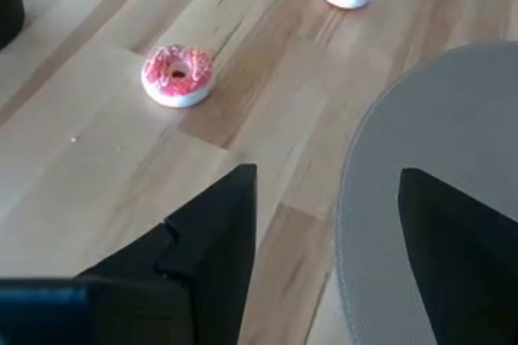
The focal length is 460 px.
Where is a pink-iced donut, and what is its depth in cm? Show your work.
Location: (175, 75)
Edges: (141, 76), (212, 76)
Span in the image = 212 - 141 = 71 px
Physical span ~ 4.9 cm
Distance from the camera = focal length * physical span / span in the image = 460 * 4.9 / 71 = 31.7 cm
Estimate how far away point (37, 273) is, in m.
0.249
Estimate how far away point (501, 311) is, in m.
0.066
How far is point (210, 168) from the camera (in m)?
0.300
